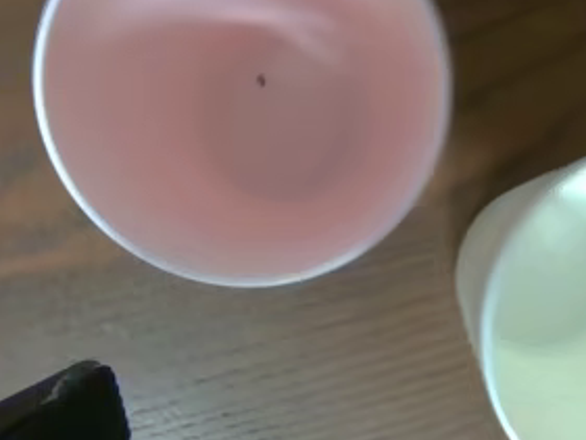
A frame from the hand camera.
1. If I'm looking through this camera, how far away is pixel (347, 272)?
Looks like 216 mm.
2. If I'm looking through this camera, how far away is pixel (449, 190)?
Looks like 213 mm.
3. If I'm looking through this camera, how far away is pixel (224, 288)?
Looks like 219 mm.
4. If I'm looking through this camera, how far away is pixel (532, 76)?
Looks like 209 mm.
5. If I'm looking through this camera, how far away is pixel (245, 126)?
Looks like 214 mm.
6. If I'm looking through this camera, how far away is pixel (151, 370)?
Looks like 222 mm.
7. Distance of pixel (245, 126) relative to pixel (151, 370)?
I'd say 80 mm.
